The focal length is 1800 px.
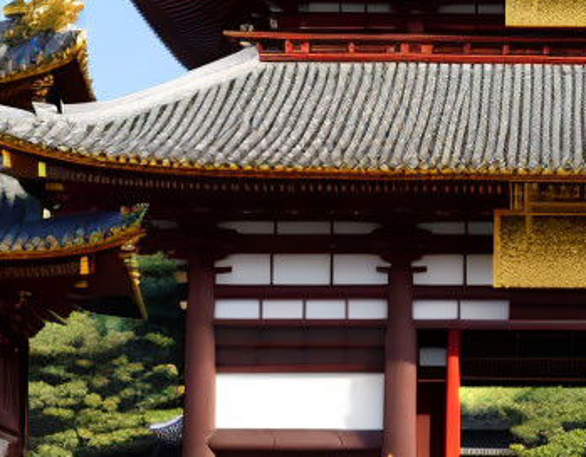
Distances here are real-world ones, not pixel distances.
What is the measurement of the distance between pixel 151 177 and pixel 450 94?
6.08 metres

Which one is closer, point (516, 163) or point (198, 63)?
point (516, 163)

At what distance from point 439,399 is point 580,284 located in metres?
6.01

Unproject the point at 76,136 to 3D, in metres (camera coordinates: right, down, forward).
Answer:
(-3.61, -1.52, 29.83)

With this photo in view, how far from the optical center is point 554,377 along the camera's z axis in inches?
1408

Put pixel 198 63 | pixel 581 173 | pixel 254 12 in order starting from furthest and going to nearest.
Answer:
1. pixel 198 63
2. pixel 254 12
3. pixel 581 173

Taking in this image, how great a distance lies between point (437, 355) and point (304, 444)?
379 cm

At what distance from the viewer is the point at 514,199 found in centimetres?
2996

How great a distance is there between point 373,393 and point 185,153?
509 centimetres

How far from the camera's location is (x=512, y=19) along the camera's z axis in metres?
32.3

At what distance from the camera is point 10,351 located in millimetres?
35001

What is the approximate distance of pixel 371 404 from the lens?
30104 mm

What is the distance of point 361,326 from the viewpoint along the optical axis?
99.3 ft

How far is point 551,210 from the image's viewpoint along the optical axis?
30.0 metres

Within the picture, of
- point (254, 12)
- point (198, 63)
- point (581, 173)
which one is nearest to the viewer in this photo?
point (581, 173)

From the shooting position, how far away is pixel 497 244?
1184 inches

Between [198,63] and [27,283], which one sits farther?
[198,63]

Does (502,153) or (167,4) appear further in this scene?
(167,4)

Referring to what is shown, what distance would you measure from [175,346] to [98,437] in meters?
5.41

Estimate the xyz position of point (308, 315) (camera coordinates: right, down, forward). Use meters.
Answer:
(0.25, 1.45, 30.24)

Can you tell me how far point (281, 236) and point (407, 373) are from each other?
10.3 ft

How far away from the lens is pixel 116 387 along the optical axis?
62.4 meters

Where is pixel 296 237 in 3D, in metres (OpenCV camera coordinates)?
(0.06, 0.15, 30.40)
